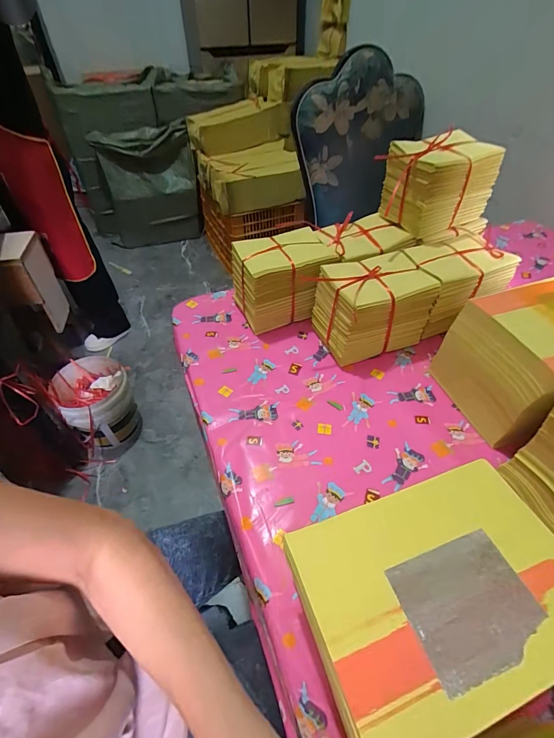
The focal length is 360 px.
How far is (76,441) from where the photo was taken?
1250mm

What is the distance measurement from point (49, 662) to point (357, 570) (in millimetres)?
226

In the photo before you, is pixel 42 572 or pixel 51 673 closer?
pixel 51 673

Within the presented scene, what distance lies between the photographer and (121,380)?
4.166 ft

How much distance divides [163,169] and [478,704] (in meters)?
2.673

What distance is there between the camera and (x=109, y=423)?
123.6 centimetres

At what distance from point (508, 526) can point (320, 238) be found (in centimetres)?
53.1

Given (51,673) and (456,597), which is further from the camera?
(456,597)

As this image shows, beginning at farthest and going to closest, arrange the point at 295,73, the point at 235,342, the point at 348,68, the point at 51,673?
1. the point at 295,73
2. the point at 348,68
3. the point at 235,342
4. the point at 51,673

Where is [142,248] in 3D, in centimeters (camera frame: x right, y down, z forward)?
(-90.3, -80.7, 240.9)

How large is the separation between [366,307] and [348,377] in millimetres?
125

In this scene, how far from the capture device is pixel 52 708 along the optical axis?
0.760 feet

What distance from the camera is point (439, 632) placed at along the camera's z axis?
275 millimetres

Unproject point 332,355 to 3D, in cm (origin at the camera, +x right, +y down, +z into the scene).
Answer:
(9.8, -2.4, 63.4)

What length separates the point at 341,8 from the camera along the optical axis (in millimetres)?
1683

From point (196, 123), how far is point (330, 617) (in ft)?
7.632

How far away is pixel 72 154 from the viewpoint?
2227 mm

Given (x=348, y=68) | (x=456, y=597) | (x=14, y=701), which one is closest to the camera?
(x=14, y=701)

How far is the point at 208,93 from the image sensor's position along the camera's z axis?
7.022 ft

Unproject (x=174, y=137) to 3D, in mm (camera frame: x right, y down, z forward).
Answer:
(-593, -1340, 2076)

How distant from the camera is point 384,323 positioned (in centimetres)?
57.7

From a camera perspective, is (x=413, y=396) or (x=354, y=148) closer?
(x=413, y=396)

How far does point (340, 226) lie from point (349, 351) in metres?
0.250
